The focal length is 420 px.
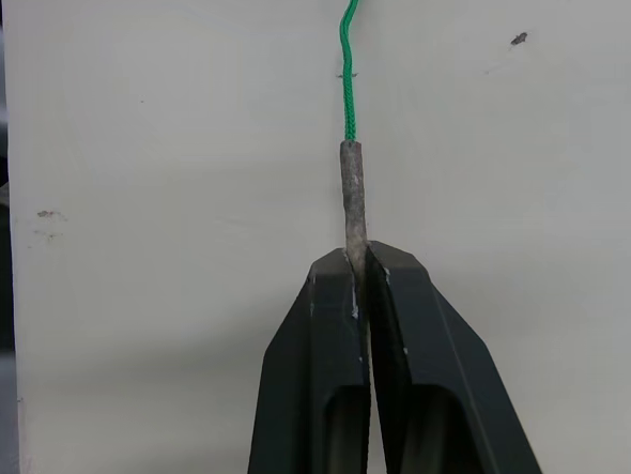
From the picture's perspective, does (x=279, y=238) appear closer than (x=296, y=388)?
No

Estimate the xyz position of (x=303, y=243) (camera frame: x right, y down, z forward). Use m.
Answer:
(-0.003, 0.002, 0.114)

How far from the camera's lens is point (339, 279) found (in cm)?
7.4

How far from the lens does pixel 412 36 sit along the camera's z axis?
0.121 metres

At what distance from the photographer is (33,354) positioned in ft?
0.367

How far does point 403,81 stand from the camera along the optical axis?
11.8cm

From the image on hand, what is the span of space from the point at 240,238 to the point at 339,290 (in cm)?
5.4

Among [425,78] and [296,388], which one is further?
[425,78]

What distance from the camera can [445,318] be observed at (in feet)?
0.223

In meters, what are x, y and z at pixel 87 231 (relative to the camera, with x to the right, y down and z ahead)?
(-0.066, -0.002, 0.121)

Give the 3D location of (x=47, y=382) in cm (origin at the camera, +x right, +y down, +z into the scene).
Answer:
(-7.1, 3.8, 11.0)

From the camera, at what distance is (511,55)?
126 millimetres

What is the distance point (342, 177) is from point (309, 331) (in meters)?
0.051

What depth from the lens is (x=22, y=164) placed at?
0.123m

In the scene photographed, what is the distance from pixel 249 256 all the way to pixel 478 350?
0.069 m

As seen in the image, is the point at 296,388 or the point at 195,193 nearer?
the point at 296,388

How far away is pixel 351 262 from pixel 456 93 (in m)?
0.065

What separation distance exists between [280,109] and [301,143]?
0.012 metres

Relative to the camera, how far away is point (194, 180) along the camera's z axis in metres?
0.122

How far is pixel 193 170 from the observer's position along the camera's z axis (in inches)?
4.79
